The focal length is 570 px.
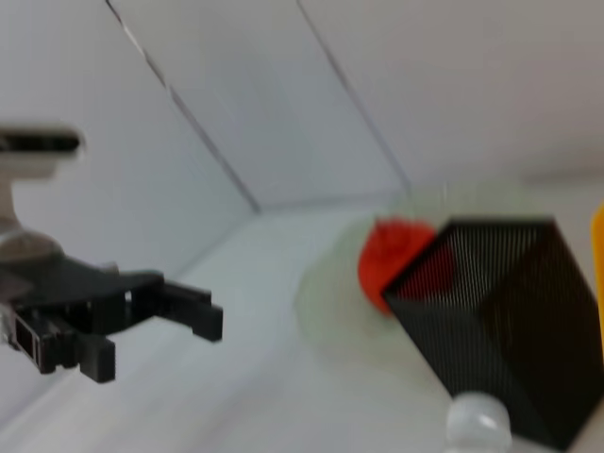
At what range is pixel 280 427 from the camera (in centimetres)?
45.9

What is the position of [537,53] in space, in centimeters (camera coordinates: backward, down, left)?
(-48.0, -14.5, -19.1)

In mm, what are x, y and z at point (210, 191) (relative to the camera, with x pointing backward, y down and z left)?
(-1009, -65, 172)

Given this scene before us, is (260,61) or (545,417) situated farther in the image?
(260,61)

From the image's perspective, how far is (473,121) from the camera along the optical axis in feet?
1.878

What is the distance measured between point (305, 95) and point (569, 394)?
0.513 meters

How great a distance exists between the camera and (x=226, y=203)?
40.38 inches

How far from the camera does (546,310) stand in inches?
11.50

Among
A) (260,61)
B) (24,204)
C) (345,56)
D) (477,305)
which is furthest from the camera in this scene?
(24,204)

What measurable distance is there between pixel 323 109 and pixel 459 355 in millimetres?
472

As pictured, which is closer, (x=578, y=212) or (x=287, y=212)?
(x=578, y=212)

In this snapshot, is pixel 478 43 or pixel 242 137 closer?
pixel 478 43

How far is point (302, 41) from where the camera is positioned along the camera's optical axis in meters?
0.665

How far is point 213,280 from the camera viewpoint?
856mm

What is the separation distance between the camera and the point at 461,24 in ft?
1.671

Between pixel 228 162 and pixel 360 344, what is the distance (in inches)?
22.55

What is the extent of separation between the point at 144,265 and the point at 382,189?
17.14 inches

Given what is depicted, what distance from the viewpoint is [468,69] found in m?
0.536

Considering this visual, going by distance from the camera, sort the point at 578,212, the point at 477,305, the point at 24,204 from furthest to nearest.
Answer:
the point at 24,204 > the point at 578,212 > the point at 477,305

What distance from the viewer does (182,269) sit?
38.71 inches

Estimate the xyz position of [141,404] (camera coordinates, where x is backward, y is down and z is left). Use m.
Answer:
(-0.638, 0.196, 0.185)

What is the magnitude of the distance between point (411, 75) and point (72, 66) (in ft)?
1.858

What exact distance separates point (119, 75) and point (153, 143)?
0.386 feet
